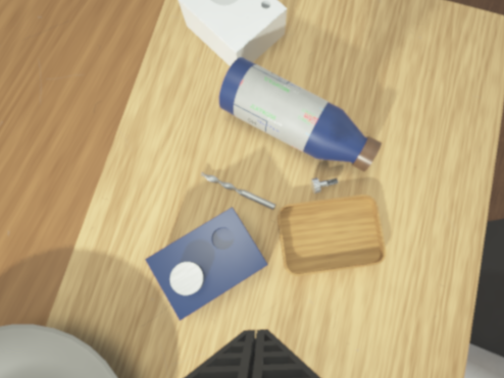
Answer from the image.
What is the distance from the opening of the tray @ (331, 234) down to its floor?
0.010 m
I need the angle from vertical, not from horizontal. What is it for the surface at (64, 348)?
51°
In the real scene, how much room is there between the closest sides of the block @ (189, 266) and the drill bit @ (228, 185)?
0.017 m
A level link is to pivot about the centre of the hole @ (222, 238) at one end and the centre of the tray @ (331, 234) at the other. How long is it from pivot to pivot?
0.095 m
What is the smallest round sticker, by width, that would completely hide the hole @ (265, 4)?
0.009 m
